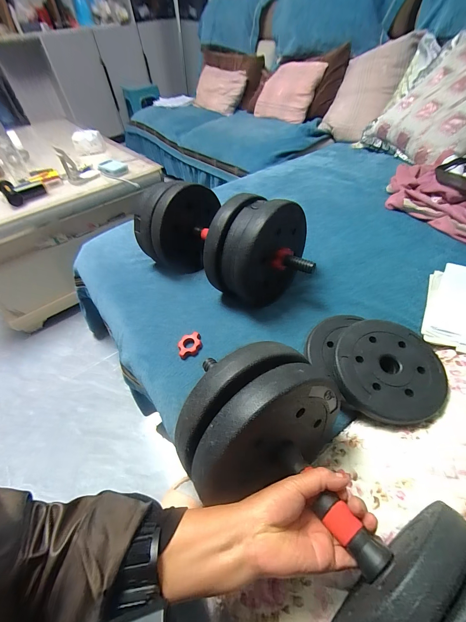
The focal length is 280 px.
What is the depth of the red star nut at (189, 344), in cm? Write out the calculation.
Edge pixels: (178, 349), (201, 341)
Actual span ≈ 4.8 cm
Apparent span = sqrt((201 - 178)^2 + (349 - 341)^2) = 24 px
Depth = focal length * actual span / apparent span = 280 * 4.8 / 24 = 56.0 cm
